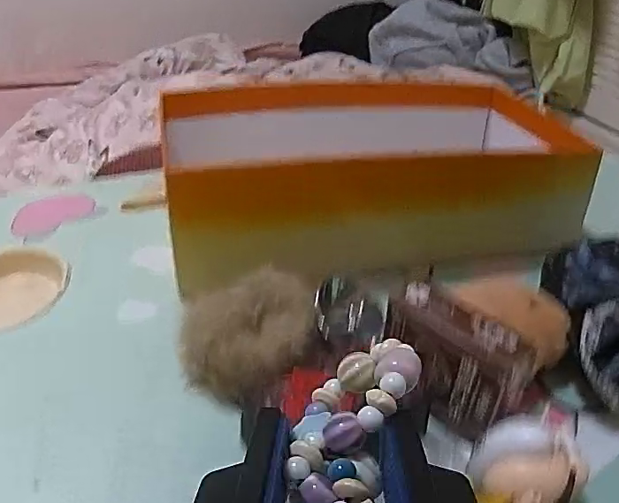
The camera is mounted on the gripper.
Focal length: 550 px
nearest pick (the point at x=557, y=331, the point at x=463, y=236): the point at x=557, y=331
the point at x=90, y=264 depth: 27.2 cm
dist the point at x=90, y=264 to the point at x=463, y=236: 19.9 cm
